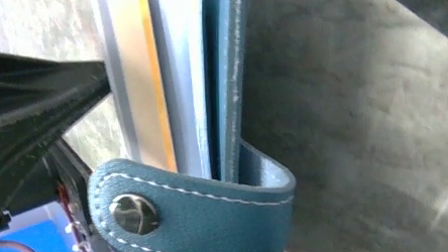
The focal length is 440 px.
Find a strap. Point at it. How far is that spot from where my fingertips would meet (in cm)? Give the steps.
Where the fingertips would meet: at (223, 228), depth: about 14.9 cm
Strap: at (198, 216), depth: about 8.8 cm
Ahead = object depth - fingertip depth = 8.8 - 14.9 = -6.1 cm
Right of the fingertips: about -0.3 cm
Down from the fingertips: about -1.0 cm
Straight-line distance = sqrt(ahead^2 + right^2 + down^2) = sqrt((-6.1)^2 + (-0.3)^2 + (-1.0)^2) = 6.2 cm
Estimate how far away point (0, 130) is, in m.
0.18
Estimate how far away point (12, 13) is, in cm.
43.9
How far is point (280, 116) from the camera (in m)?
0.13
